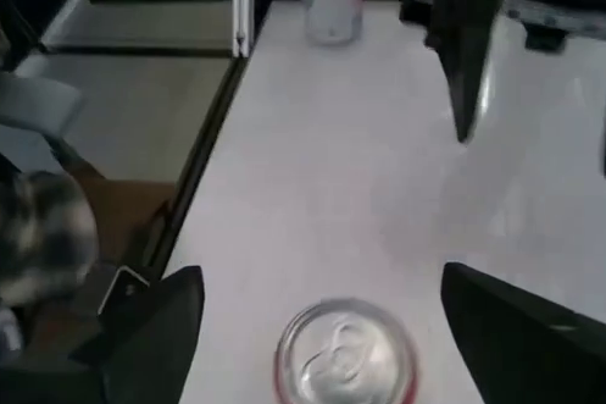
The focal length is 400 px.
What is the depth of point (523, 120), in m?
0.353
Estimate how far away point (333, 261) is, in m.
0.313
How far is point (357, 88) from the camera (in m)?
0.404
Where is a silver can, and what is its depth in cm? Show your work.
Location: (344, 31)
Opposite edges: (305, 22), (361, 22)
Apparent span = 361 − 305 = 56 px
Actual span ≈ 6.6 cm
Depth = focal length × actual span / apparent span = 400 × 6.6 / 56 = 47.1 cm
